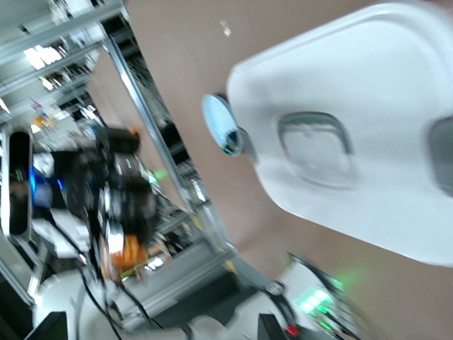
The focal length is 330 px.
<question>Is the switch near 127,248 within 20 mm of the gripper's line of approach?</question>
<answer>no</answer>
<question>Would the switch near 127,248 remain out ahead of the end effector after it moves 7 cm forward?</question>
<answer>yes</answer>
